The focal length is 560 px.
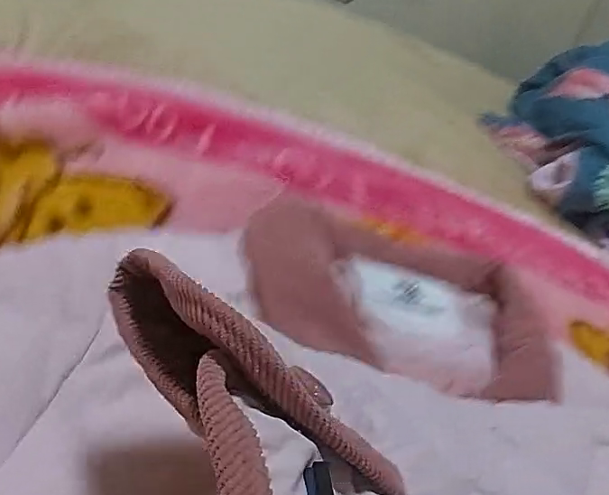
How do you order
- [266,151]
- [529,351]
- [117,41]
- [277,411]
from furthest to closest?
[117,41] > [266,151] > [529,351] > [277,411]

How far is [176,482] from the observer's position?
20.8 cm

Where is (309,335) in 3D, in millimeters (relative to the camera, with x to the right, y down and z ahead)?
(3, 47, 295)

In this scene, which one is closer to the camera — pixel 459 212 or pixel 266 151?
pixel 266 151

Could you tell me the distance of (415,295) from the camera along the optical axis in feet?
1.278

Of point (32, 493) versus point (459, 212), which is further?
point (459, 212)

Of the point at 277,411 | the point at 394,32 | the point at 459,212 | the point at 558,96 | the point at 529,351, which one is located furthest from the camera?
the point at 394,32

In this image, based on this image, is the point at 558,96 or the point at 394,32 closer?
the point at 558,96

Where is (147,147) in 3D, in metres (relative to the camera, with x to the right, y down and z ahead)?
(-0.129, -0.086, 0.450)

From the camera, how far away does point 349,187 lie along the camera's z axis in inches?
20.72

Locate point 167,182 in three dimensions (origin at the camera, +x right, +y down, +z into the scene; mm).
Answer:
(-104, -52, 419)

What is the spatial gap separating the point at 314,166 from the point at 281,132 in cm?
6.2

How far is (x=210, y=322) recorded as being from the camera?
4.81 inches

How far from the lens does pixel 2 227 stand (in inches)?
12.48

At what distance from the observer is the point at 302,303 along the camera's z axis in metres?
0.306

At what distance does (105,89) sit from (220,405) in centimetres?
45.0

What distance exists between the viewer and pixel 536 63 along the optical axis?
259.8 cm

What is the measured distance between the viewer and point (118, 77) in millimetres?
525

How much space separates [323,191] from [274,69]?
393mm

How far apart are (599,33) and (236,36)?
2293mm

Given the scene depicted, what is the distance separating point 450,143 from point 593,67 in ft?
1.340

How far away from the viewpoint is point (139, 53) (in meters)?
0.686

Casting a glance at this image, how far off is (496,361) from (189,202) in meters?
0.248
